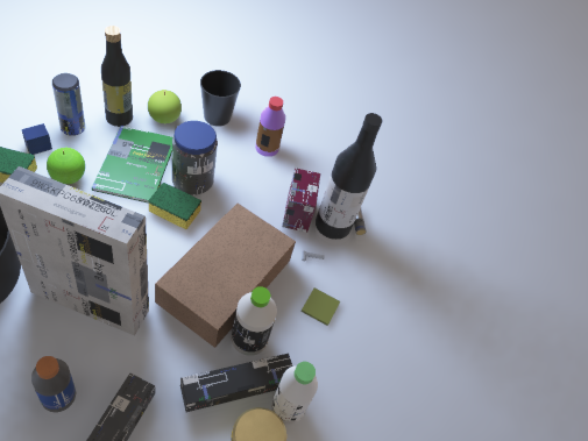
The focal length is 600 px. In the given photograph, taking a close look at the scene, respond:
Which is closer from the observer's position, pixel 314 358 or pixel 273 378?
pixel 273 378

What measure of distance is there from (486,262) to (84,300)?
2.600 ft

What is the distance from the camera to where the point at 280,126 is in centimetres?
124.8

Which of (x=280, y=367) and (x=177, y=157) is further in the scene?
(x=177, y=157)

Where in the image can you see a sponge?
(4, 163)

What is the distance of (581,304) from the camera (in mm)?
1226

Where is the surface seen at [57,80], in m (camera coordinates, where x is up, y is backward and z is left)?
(0.277, -1.158, 0.469)

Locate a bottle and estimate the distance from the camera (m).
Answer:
(54,384), 0.852 m

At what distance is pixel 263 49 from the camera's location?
1539 millimetres

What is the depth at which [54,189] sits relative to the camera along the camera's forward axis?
0.824 meters

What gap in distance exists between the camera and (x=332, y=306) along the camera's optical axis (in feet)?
3.648

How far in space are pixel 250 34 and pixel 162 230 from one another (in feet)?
2.221

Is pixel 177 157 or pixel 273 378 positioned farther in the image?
pixel 177 157

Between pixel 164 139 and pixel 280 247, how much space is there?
0.390 metres

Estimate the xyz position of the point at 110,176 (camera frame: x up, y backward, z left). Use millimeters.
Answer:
(90, -1196, 375)

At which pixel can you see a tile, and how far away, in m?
[320,306], 1.108 m

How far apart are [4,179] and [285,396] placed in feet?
2.285

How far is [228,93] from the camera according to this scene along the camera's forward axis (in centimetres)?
134.5

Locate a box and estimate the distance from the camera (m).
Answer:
(78,248), 0.846 m

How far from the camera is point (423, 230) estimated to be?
4.159 ft

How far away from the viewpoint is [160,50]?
1.467 meters
